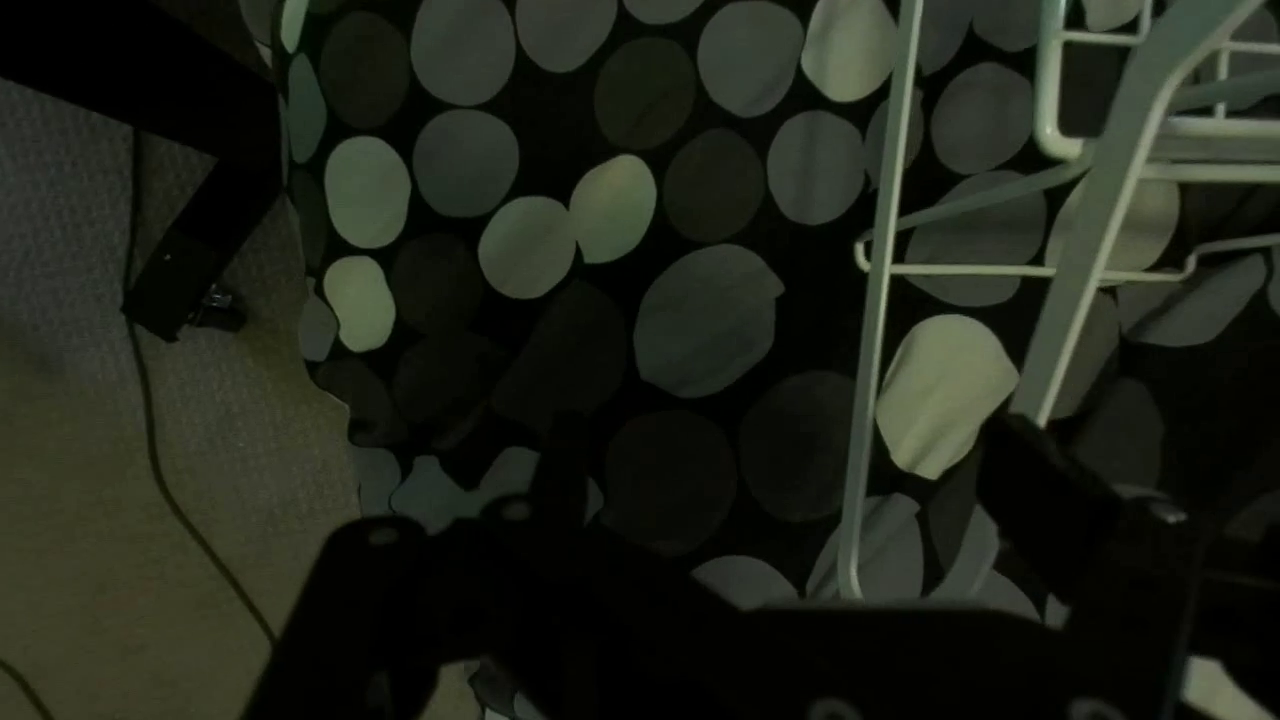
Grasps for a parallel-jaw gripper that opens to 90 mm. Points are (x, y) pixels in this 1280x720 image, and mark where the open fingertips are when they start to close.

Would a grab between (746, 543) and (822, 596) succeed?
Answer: No

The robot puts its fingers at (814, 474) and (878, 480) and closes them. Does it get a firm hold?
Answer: Yes

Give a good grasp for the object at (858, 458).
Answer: [[814, 485], [876, 487]]

